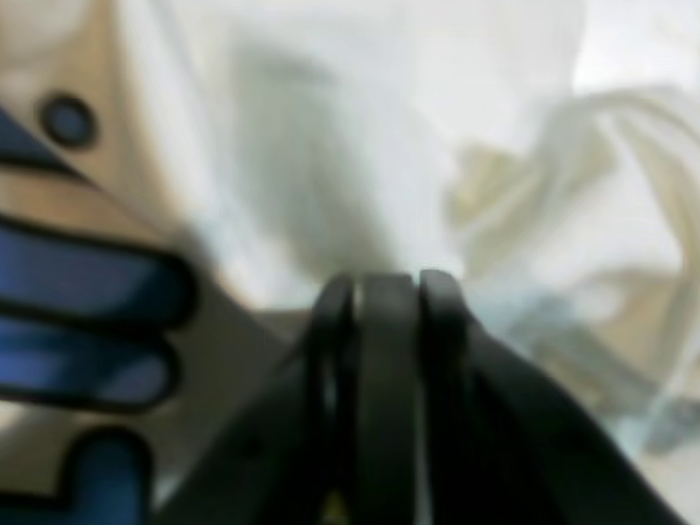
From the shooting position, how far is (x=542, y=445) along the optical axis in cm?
7.7

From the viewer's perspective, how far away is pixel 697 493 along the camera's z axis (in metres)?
0.198

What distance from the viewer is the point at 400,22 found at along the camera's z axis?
0.182m

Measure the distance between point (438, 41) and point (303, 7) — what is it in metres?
0.031

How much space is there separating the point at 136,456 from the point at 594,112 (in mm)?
131

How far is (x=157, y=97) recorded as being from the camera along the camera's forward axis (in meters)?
0.164

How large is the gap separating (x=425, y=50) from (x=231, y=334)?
0.077 metres

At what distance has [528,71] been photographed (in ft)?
0.622

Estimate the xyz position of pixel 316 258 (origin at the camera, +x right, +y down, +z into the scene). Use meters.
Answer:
(-0.007, 0.000, 0.172)

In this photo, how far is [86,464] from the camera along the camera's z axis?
160mm

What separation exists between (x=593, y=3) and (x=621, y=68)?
17 mm

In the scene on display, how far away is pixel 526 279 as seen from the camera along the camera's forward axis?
0.179 metres

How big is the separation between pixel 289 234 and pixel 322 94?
30mm

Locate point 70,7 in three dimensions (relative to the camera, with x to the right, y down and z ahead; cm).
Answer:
(-5.3, -4.8, 16.2)

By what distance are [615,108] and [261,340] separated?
4.02 inches

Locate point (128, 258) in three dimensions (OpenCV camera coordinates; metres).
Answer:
(-0.044, 0.000, 0.163)

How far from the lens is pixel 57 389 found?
159 millimetres

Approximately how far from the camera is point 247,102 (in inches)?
6.78
